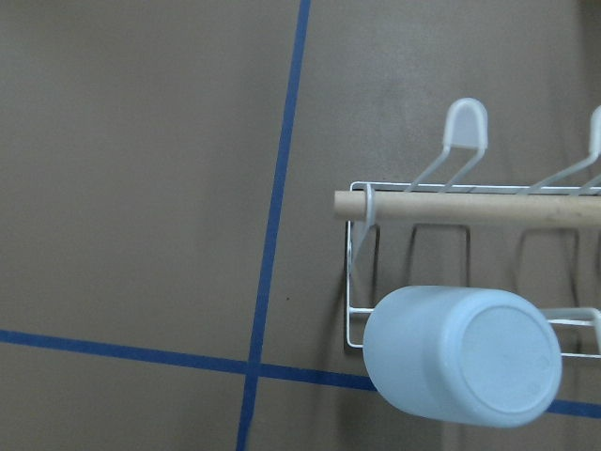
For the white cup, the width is 2.3 inches.
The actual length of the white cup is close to 3.8 inches.
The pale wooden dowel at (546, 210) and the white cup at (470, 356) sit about 2.7 inches from each other.
